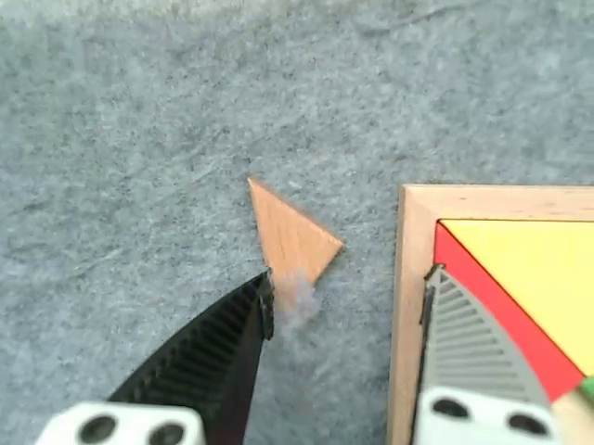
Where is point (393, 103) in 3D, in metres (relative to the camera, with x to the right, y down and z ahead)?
(0.029, -0.036, 0.126)

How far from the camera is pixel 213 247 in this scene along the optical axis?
138 millimetres

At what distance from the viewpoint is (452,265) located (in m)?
0.126

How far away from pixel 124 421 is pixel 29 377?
10.5 cm

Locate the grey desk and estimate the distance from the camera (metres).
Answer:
(139,138), 0.132 metres

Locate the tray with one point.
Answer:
(413, 306)

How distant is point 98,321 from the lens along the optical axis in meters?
0.145

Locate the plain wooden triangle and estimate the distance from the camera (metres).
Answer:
[292, 244], 0.134 metres

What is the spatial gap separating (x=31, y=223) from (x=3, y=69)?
4.9 cm

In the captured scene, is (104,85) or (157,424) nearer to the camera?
(157,424)

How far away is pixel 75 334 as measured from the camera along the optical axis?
0.479 ft

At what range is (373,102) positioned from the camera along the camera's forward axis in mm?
127

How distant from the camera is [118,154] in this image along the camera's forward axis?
0.133 meters

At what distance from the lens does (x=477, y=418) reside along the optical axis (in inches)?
2.80

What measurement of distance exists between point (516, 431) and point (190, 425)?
0.054 meters

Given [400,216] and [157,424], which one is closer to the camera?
[157,424]

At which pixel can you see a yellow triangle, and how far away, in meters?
[538,269], 0.125 meters

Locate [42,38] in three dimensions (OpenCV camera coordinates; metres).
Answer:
(-0.077, -0.056, 0.127)

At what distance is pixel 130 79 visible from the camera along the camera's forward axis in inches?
5.05

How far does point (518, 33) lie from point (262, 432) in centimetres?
15.3

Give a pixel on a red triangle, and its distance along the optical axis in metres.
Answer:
(491,294), 0.127 metres
